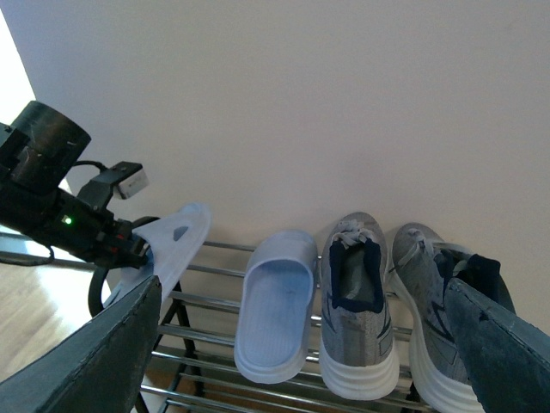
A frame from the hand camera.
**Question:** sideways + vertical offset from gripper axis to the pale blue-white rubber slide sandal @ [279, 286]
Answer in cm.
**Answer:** 0.3 left and 25.3 down

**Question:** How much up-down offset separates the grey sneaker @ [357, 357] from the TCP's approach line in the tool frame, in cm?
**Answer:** 20.8 down

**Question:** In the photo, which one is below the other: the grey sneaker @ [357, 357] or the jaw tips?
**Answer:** The grey sneaker @ [357, 357]

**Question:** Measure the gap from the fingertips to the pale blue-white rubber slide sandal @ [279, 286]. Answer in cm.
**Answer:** 37.5

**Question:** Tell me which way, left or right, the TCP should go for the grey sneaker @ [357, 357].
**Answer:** right

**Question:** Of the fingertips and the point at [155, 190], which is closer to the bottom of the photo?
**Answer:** The fingertips

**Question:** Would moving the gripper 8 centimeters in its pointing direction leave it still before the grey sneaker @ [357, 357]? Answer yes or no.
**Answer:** Yes

